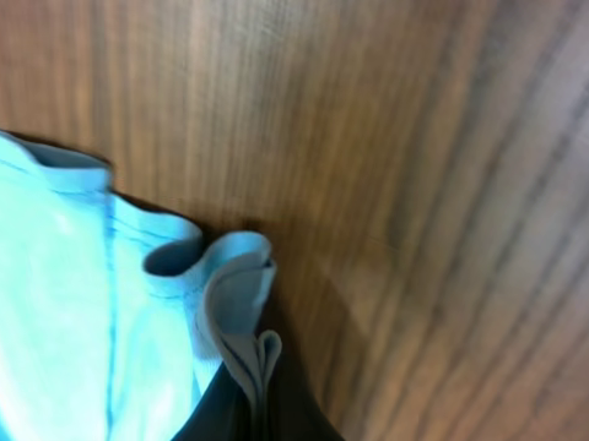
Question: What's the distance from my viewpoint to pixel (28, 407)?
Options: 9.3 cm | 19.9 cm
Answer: 19.9 cm

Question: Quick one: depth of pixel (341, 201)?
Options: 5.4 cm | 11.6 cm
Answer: 11.6 cm

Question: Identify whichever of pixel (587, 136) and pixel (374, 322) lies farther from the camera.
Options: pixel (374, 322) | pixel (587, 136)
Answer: pixel (374, 322)

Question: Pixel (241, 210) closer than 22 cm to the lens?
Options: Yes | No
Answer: Yes

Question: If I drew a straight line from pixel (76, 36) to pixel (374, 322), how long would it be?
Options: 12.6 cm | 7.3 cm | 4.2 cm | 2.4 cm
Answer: 12.6 cm

